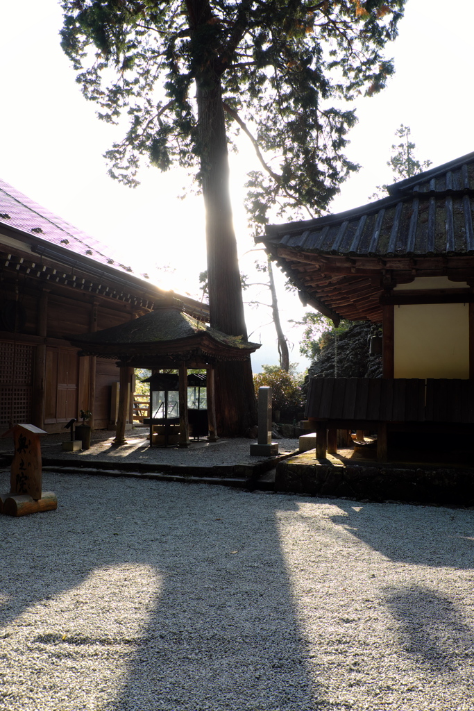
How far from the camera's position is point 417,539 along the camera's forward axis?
4.18m

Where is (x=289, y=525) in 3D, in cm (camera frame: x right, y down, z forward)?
(51, 169, 461)

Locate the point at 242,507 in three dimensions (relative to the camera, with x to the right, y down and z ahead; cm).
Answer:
(6, 176, 540)

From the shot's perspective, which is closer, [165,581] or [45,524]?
[165,581]

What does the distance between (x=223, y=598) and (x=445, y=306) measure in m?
4.99

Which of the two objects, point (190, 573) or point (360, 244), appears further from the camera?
point (360, 244)

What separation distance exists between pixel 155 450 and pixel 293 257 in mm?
5038

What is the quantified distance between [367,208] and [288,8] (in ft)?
22.2

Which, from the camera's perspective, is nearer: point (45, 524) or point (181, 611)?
point (181, 611)

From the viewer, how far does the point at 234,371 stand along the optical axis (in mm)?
12164

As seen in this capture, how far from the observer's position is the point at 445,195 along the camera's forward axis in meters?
6.55

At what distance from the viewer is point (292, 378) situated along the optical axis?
16391 millimetres

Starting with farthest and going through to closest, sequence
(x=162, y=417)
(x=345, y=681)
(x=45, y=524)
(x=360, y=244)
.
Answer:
(x=162, y=417), (x=360, y=244), (x=45, y=524), (x=345, y=681)

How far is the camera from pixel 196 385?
1102cm

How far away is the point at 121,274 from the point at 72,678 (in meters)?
9.91

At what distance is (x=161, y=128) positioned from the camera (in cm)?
1218

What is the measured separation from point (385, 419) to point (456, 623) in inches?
134

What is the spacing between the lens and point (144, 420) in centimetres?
980

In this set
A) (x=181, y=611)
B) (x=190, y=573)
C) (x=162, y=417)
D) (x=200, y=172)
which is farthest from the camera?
(x=200, y=172)

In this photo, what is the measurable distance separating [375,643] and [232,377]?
388 inches

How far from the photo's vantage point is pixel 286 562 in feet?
11.8

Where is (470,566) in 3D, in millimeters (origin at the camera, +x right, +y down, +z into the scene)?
(1760, 1590, 3510)

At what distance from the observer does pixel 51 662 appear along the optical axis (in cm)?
215
